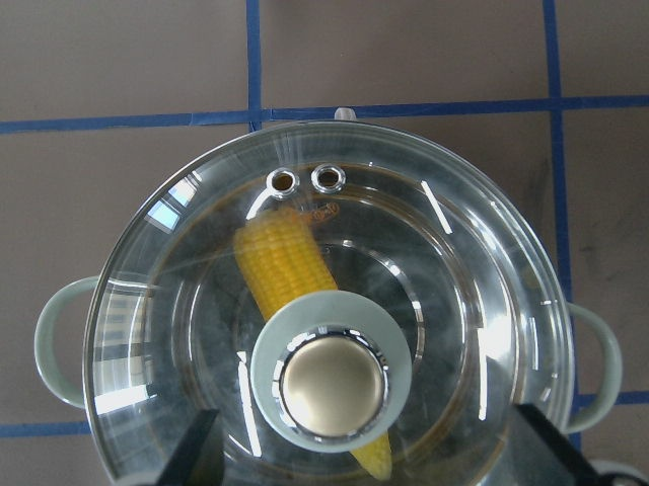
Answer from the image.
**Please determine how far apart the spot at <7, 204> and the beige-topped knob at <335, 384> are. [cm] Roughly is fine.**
33 cm

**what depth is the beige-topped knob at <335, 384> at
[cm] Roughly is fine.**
17 cm

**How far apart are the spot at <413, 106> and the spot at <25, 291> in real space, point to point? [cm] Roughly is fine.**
33 cm

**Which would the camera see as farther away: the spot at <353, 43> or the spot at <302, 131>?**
The spot at <353, 43>

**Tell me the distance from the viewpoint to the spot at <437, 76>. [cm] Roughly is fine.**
37 cm

